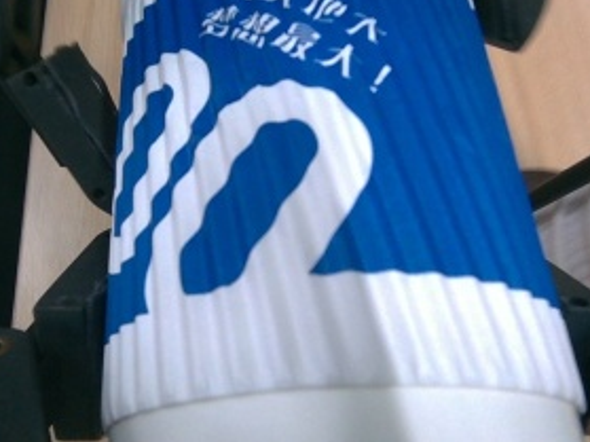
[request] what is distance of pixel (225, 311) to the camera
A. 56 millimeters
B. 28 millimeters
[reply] A
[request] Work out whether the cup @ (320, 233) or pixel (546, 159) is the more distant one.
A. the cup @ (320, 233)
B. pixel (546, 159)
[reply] B
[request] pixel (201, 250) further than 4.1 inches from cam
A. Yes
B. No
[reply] B
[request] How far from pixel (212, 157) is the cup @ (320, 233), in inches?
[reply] 0.8 inches
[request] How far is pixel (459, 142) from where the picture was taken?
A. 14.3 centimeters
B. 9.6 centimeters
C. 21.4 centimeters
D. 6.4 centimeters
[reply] D
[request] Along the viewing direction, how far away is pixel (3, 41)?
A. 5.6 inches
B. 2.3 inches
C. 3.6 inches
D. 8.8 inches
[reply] C
